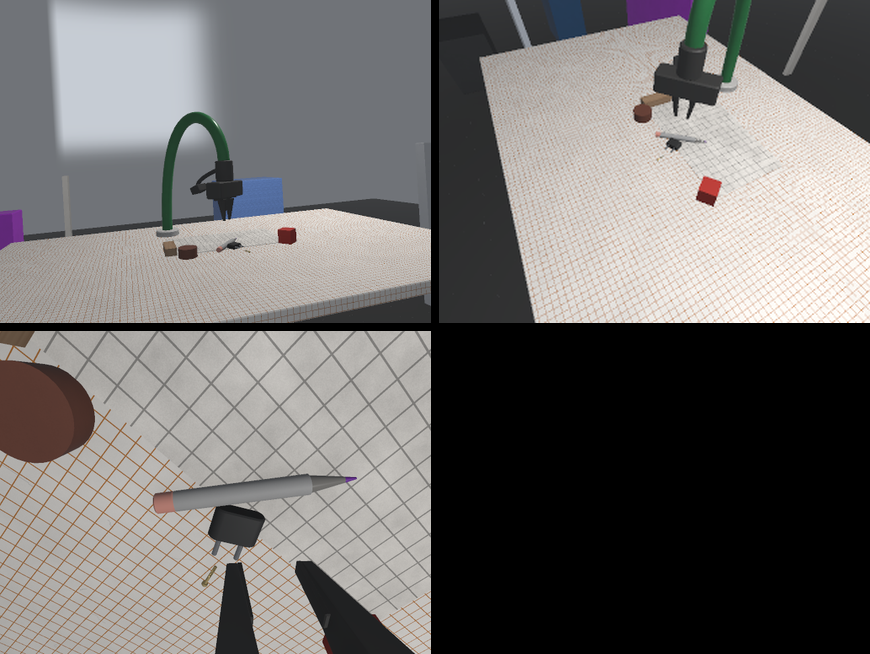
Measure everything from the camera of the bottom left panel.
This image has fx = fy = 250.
[request] Looking at this photo, what's the depth of the bolt at x=205, y=582? No need to be exact. Tell me briefly.
[reply] 9 inches.
[request] camera to the marker at x=243, y=492 distance pls
No need to be exact. Tell me briefly.
[reply] 7 inches from the camera.
[request] Say how far the charger at x=235, y=527 is from the bolt at x=205, y=582. No need to be exact. Tell me briefly.
[reply] Roughly 3 inches in a straight line.
[request] So how far away from us is the cylinder at x=42, y=412 in this picture? No need to be exact. Answer in a sentence.
[reply] The camera is 6 inches from the cylinder at x=42, y=412.
[request] How far from the camera would you say point x=245, y=339 is? No need to be exact. Tell me briefly.
[reply] Depth: 6 inches.
[request] Would you say the charger at x=235, y=527 sits under 5 inches away from the camera?
[reply] no
[request] I'm checking: point x=302, y=467 further than 5 inches from the camera?
[reply] yes
